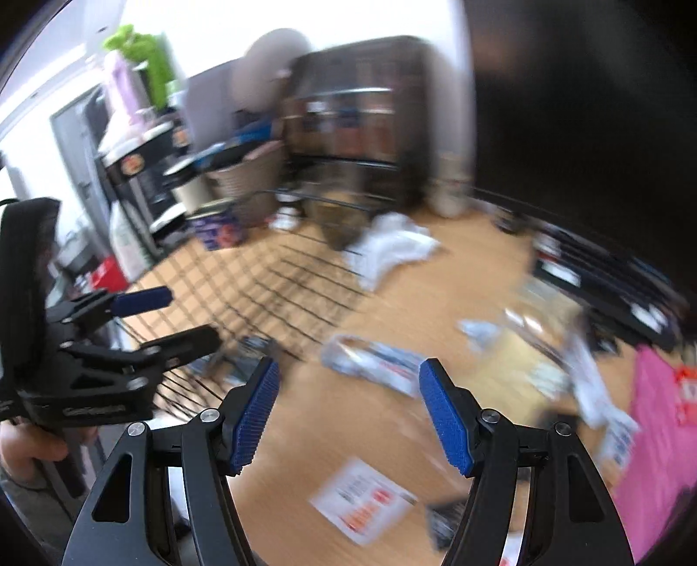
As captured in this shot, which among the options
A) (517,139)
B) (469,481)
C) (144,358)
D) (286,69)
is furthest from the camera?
(286,69)

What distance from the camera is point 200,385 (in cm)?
28.2

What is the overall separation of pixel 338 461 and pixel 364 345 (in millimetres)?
118

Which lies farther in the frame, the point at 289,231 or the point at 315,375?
the point at 289,231

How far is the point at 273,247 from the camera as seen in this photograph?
1.502 ft

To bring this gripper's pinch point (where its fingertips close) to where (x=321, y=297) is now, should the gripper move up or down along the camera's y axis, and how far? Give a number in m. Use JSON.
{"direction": "up", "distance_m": 0.031}

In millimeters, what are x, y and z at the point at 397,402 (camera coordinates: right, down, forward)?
(48, 105, 242)

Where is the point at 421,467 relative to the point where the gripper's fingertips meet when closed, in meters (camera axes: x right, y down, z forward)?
(0.063, 0.115, 0.063)

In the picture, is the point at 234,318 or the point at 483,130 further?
the point at 234,318

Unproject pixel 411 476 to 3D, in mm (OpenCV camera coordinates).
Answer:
(55, 158, 188)

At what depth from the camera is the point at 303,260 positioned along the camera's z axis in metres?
0.418

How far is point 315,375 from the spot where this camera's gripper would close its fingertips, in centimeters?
15.9

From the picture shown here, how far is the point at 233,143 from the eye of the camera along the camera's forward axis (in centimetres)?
47.2

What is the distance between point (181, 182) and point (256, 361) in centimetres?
41.1

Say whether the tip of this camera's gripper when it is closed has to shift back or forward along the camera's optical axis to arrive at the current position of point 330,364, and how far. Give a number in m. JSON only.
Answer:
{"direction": "forward", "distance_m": 0.128}

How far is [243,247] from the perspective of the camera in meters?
0.477

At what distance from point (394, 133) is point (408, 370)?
304 mm

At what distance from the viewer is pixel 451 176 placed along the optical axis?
392 millimetres

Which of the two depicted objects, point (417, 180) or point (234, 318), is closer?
point (234, 318)

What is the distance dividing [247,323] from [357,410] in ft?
0.624

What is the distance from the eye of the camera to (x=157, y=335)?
1.157ft

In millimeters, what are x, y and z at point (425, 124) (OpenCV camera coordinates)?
(132, -284, 375)

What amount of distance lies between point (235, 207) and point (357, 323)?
332 mm

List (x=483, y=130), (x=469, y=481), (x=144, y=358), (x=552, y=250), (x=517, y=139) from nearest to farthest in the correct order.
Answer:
(x=144, y=358) → (x=469, y=481) → (x=517, y=139) → (x=483, y=130) → (x=552, y=250)

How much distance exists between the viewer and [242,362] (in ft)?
0.890

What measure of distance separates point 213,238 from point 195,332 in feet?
1.288

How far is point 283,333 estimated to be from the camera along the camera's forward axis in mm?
322
